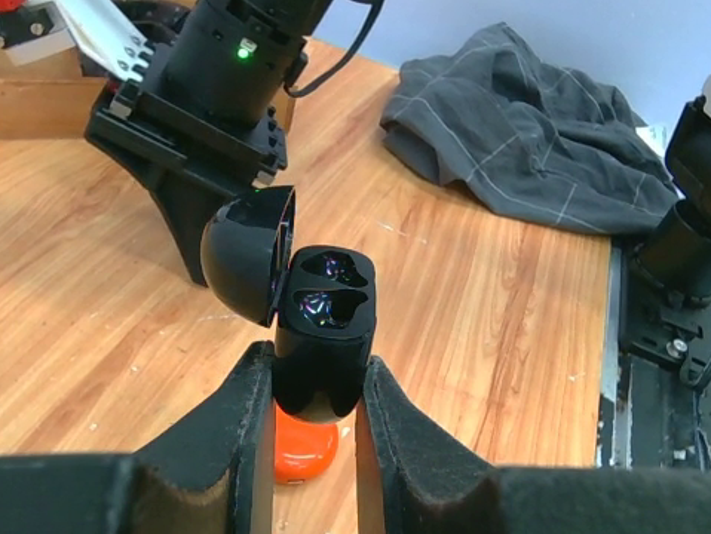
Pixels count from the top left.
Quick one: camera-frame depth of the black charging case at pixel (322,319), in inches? 4.6 inches from the camera.
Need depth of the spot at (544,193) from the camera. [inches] Around 20.4 inches.
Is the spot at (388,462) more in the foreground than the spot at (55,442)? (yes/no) Yes
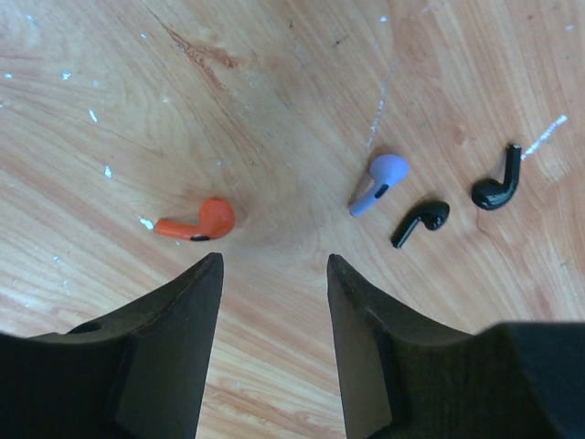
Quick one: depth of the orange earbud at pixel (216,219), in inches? 5.8 inches from the camera.
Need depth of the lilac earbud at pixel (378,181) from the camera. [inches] Around 5.9 inches.
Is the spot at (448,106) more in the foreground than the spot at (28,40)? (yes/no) No
